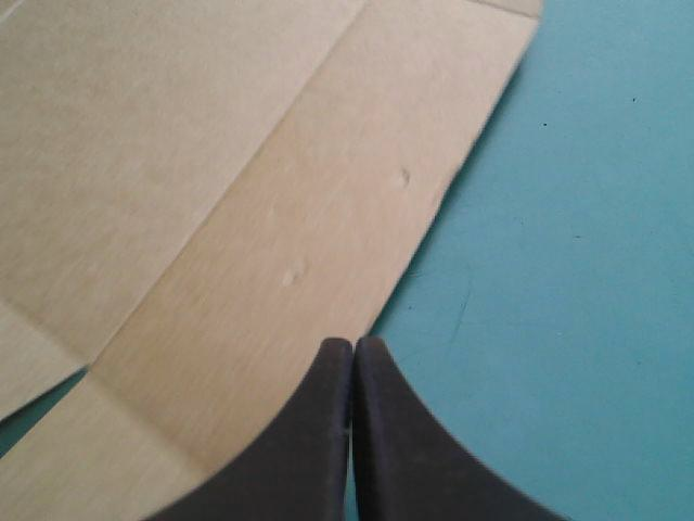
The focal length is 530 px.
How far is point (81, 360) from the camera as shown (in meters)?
0.234

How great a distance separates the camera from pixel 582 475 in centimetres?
21.1

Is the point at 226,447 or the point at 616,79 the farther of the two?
the point at 616,79

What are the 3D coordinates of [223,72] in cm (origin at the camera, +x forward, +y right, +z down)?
(31.7, -7.2, -9.6)

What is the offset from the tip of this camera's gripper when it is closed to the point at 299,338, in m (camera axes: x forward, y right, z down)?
(0.115, -0.022, 0.013)

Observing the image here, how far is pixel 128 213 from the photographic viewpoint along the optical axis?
0.887ft

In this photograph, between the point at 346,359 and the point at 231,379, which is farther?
the point at 231,379

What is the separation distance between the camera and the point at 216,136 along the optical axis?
29.3 centimetres

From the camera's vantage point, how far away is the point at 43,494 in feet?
0.677

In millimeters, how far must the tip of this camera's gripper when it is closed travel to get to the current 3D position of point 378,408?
35

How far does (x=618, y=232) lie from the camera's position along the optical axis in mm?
263

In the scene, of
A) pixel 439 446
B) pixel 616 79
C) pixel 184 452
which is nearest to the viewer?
pixel 439 446

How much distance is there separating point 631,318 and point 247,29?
26.7 cm

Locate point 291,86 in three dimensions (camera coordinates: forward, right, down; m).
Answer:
(0.310, -0.032, -0.086)

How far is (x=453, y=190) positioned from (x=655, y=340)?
0.113 m

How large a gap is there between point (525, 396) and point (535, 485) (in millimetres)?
34

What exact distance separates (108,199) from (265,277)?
0.308 ft

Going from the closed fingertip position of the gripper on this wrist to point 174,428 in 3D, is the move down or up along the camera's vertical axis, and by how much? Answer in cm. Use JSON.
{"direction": "down", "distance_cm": 4.6}

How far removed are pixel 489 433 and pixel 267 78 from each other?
22.2cm

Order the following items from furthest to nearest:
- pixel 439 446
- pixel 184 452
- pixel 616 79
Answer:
pixel 616 79 → pixel 184 452 → pixel 439 446

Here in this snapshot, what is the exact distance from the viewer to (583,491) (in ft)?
0.683

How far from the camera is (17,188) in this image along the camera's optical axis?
0.279 m

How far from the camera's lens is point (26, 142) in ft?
0.962

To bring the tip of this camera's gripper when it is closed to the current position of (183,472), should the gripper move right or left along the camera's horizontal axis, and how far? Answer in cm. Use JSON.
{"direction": "left", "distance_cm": 6.4}

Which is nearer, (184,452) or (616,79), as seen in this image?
(184,452)

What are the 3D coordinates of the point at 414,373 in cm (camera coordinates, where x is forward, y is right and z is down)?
(23.1, 3.0, 6.0)

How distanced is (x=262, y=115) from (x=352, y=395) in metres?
0.226
